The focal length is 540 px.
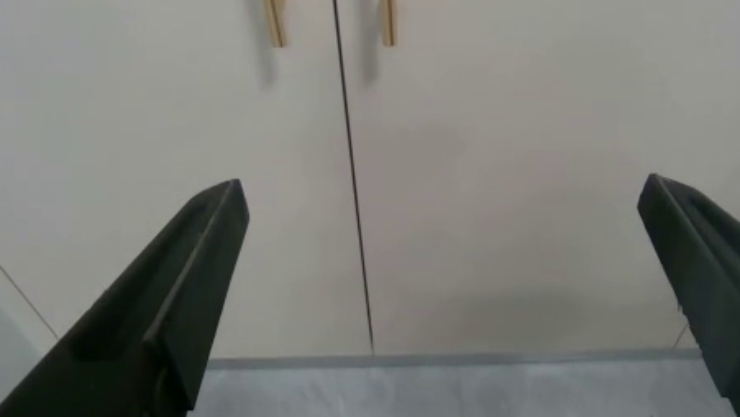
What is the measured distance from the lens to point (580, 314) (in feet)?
2.053

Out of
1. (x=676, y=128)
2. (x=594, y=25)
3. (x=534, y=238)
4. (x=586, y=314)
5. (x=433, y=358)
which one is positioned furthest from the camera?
(x=433, y=358)

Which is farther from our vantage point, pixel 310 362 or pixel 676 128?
pixel 310 362

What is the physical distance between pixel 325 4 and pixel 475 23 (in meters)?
0.109

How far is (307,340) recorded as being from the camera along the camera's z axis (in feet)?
2.195

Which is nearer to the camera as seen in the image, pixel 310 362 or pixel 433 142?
pixel 433 142

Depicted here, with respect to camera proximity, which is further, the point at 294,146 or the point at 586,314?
the point at 586,314

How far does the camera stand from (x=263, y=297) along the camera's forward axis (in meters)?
0.613

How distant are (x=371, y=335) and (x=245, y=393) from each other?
25.5 cm

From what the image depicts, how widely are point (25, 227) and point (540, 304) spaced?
548 mm

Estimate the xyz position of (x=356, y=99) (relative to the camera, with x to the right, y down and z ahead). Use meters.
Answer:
(-0.010, -0.088, 0.438)

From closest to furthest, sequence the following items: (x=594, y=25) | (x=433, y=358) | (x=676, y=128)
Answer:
(x=594, y=25) → (x=676, y=128) → (x=433, y=358)

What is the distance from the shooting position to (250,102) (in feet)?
1.453

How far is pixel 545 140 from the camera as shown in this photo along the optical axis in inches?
18.07

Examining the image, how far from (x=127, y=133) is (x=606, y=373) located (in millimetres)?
706

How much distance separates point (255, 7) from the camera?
1.278ft

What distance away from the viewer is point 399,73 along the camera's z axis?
1.381ft

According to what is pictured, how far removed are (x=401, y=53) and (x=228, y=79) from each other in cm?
13.6

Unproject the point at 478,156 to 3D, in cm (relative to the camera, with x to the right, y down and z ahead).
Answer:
(9.7, -4.6, 47.3)

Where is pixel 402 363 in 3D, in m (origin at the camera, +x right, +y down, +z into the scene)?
(0.050, 0.233, 0.801)

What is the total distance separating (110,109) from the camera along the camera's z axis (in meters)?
0.450

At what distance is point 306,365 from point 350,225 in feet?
1.184

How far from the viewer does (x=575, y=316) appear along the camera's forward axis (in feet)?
2.063
